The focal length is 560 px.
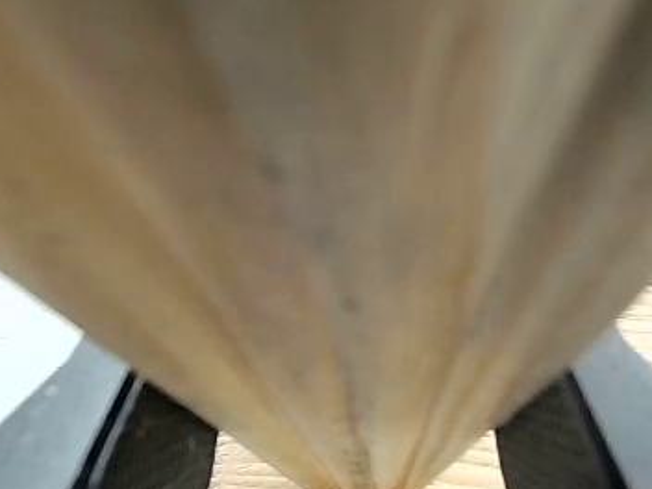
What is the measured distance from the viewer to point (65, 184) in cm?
4.6

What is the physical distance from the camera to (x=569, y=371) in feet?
0.212

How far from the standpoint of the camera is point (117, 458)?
0.063 m

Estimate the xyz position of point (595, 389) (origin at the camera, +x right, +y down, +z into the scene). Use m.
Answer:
(0.031, 0.017, 0.062)

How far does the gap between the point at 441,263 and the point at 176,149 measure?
0.081ft

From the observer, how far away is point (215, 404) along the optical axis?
72mm

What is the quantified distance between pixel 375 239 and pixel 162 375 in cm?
3.3

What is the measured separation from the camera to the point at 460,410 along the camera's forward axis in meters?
0.072

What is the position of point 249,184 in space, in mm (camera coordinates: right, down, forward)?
(-6, -5, 45)

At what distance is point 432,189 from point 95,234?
2.9 centimetres

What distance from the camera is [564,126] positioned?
40 mm

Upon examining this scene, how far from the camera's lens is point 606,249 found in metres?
0.049

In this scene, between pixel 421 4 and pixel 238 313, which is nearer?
pixel 421 4

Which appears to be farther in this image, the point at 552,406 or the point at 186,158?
the point at 552,406

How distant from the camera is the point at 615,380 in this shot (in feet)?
0.208

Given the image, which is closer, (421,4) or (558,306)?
(421,4)

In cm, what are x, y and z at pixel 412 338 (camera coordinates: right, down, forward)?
(0.9, 1.0, 6.0)

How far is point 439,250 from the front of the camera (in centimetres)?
4.9

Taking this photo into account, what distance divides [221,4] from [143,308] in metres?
0.033
